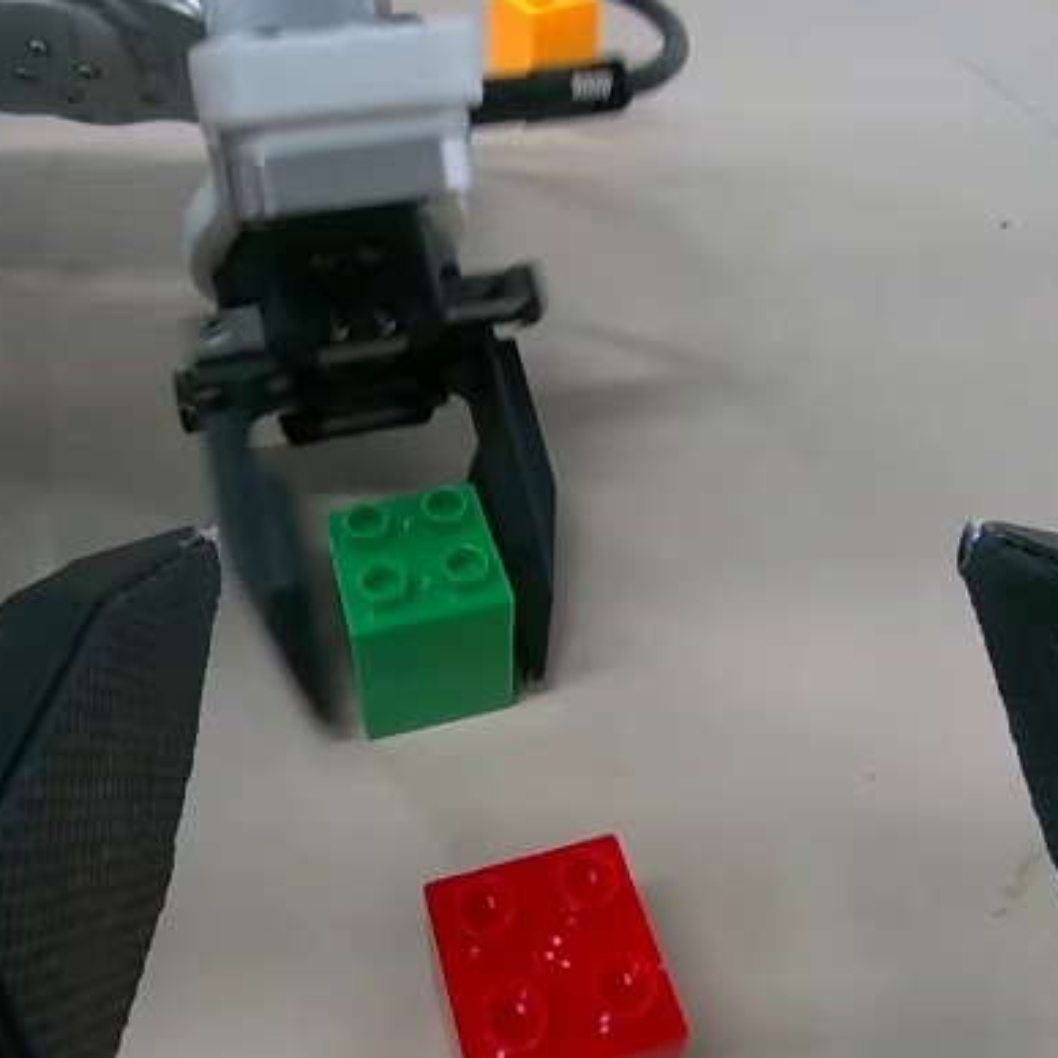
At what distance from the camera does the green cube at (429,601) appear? About 19.5 cm
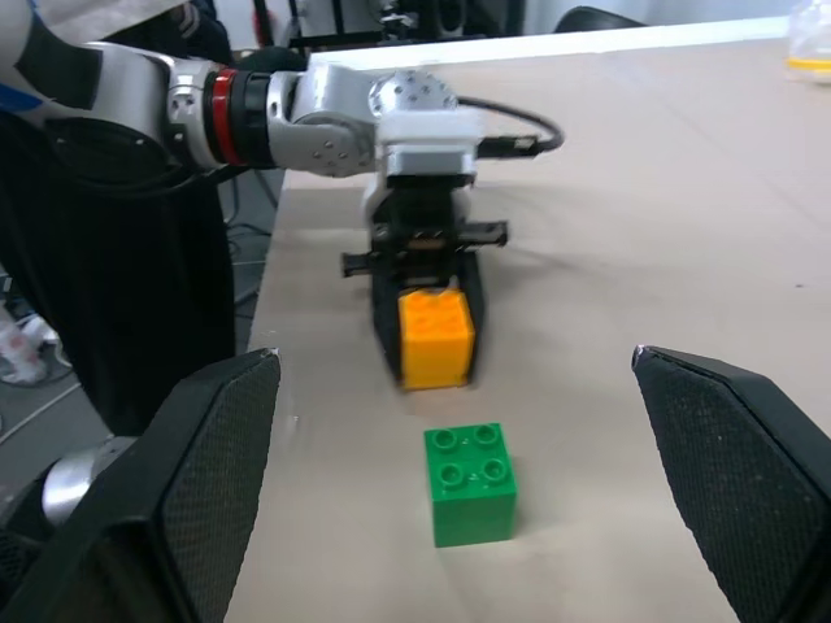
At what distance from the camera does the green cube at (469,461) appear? About 18.4 cm
